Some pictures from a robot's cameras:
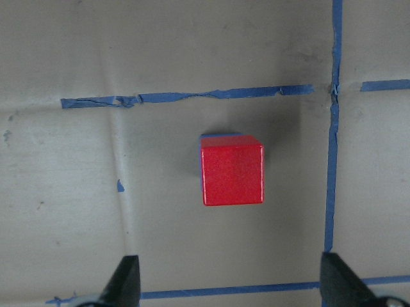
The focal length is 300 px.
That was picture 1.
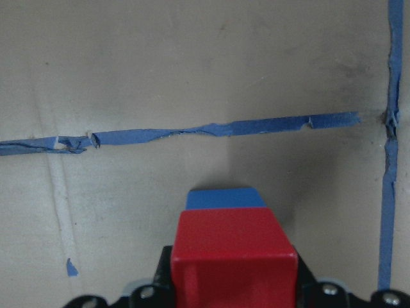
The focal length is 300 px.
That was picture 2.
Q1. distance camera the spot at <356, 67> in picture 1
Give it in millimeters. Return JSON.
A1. {"estimate_mm": 326}

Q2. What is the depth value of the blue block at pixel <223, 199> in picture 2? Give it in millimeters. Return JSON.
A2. {"estimate_mm": 195}

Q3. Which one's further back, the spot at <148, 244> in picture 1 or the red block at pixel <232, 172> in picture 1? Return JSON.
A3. {"estimate": "spot at <148, 244> in picture 1"}

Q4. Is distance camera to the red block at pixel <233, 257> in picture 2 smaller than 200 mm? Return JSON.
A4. {"estimate": true}

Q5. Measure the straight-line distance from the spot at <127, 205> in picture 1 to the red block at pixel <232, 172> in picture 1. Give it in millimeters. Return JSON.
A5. {"estimate_mm": 165}

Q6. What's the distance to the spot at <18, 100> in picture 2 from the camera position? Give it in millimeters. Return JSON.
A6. {"estimate_mm": 202}

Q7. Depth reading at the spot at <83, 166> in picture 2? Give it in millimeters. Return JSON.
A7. {"estimate_mm": 212}

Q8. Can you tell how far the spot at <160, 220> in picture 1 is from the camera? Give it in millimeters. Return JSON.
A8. {"estimate_mm": 365}

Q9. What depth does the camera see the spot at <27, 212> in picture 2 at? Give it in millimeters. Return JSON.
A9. {"estimate_mm": 218}

